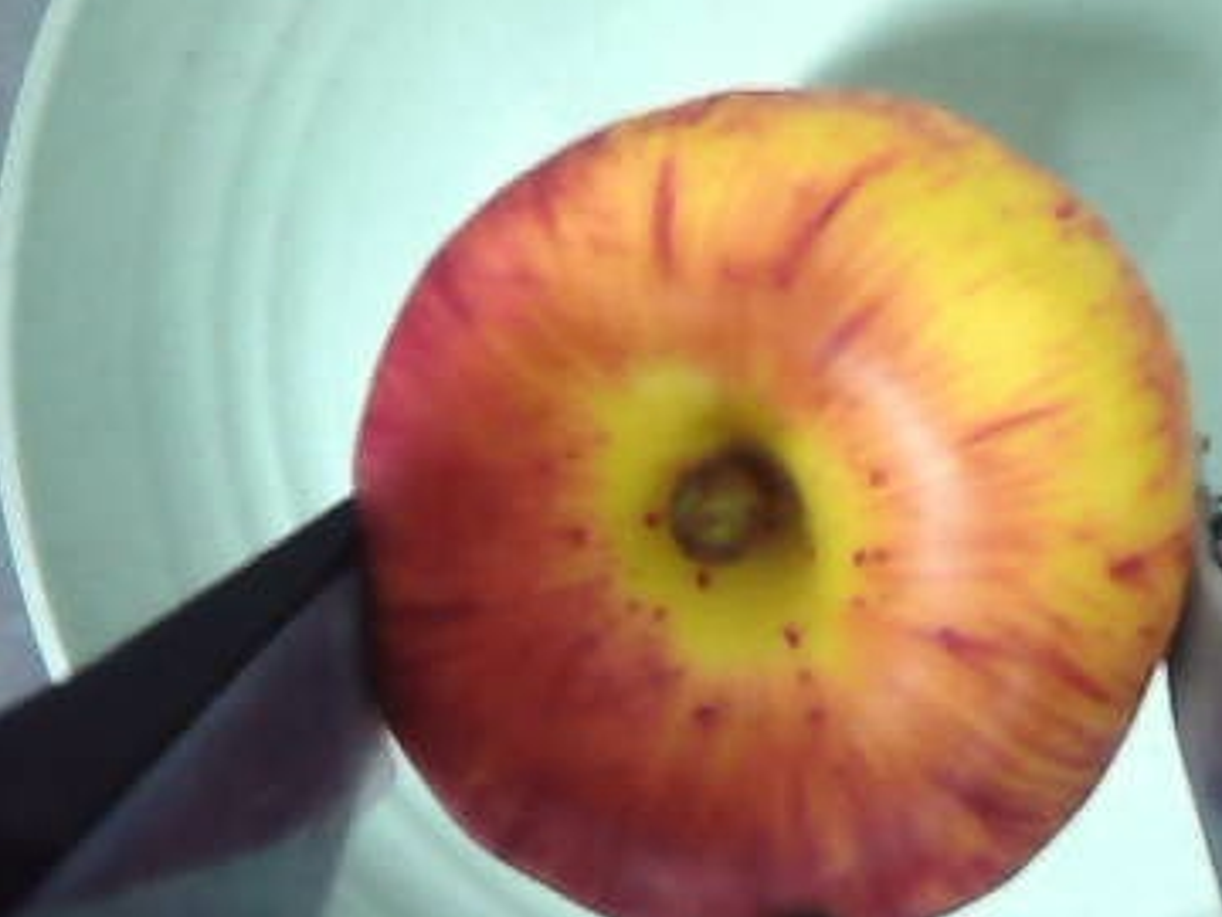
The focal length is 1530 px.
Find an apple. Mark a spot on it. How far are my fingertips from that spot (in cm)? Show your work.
Where the fingertips would meet: pixel (782, 531), depth ≈ 13.4 cm
Apple: pixel (775, 443), depth ≈ 11.3 cm
Forward = object depth - fingertip depth = 11.3 - 13.4 = -2.1 cm
Right of the fingertips ≈ 0.0 cm
Down from the fingertips ≈ -1.1 cm
Total distance = √(forward² + right² + down²) = √((-2.1)² + 0.0² + (-1.1)²) = 2.4 cm
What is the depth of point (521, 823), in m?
0.11
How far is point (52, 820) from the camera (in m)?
0.08
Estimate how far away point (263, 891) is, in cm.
10.1
